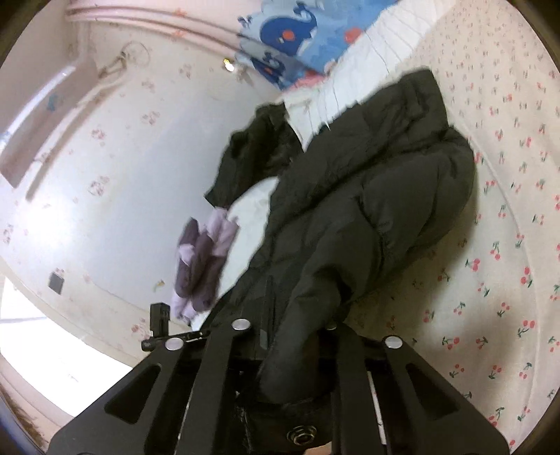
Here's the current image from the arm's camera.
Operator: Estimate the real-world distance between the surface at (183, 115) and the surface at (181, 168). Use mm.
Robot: ~387 mm
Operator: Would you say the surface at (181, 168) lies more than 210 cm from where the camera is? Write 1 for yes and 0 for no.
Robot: 0
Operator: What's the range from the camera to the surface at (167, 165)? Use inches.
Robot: Around 40.7 in.
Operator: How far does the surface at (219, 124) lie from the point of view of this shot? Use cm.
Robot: 122.5 cm from the camera.
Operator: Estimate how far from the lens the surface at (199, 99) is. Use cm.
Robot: Looks like 119.1 cm.
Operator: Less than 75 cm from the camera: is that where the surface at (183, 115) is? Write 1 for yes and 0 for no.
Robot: 0
